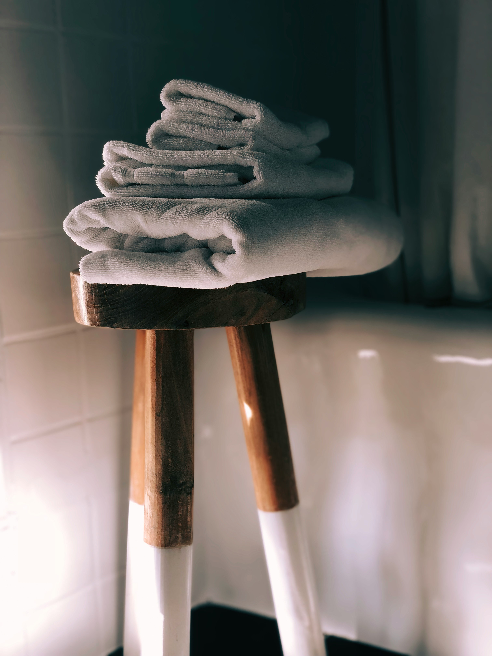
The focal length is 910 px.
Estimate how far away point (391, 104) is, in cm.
164.0
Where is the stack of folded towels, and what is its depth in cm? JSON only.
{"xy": [226, 201], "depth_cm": 112.3}
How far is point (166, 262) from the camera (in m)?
1.086
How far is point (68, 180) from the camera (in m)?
1.444
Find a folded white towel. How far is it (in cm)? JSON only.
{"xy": [229, 238], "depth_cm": 107.6}
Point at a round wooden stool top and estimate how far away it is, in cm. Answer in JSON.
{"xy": [186, 303], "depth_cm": 114.6}
